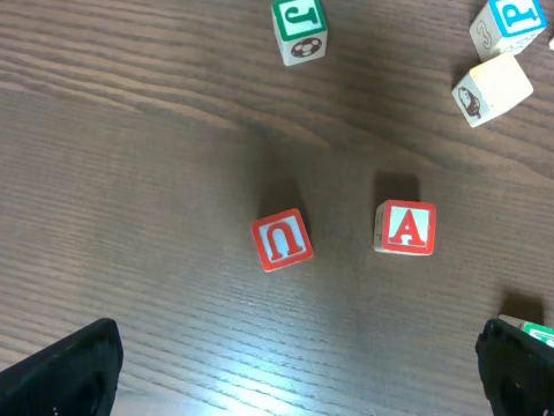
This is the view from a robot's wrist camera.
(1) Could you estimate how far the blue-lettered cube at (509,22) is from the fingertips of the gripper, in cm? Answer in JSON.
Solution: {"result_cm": 24.4}
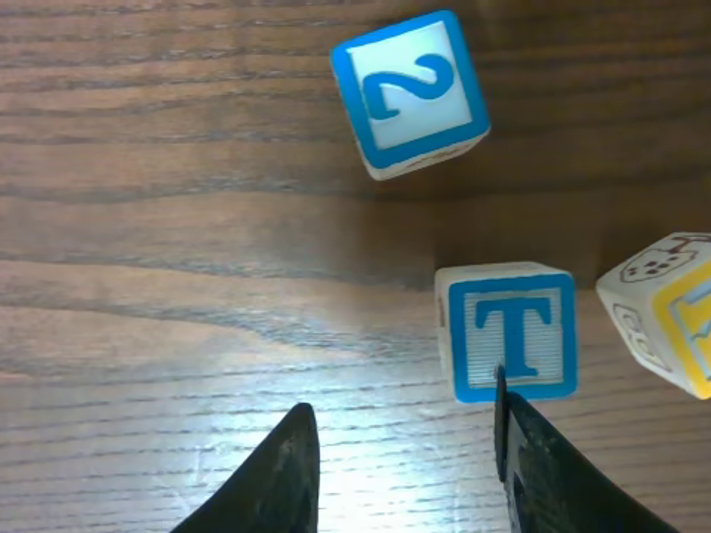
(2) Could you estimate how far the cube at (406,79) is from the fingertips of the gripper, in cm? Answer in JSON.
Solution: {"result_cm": 7.8}
